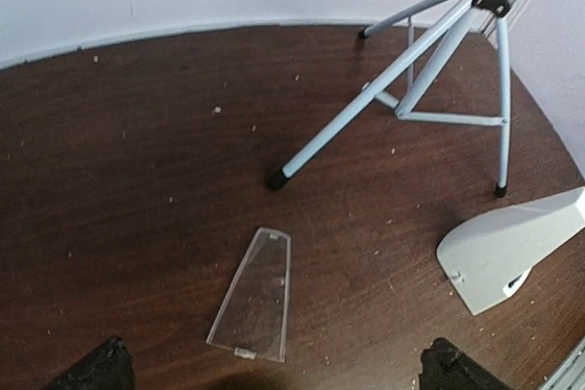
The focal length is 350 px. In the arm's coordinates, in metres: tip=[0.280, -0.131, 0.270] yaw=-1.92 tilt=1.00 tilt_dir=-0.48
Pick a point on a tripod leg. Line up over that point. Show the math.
Tripod leg: at (502, 29)
Spot straight below the gripper: (226, 372)
Gap right in the image ≈ 0.255 m
Gap up in the image ≈ 0.300 m
Image right, in the arm's axes = (cos(yaw), sin(yaw)) = (cos(-1.92), sin(-1.92)) = (-0.342, -0.940)
Image up, in the arm's axes = (-sin(yaw), cos(yaw)) = (0.940, -0.342)
Move = gap right * image right + gap up * image up = 0.255 * (-0.342, -0.940) + 0.300 * (0.940, -0.342) = (0.195, -0.342) m
Goal = tip + move = (0.280, -0.131) + (0.195, -0.342) = (0.475, -0.473) m
Length of the move = sqrt(0.195^2 + (-0.342)^2) = 0.394 m
Already lined up (within 0.02 m)? 0.394 >= 0.02, so no
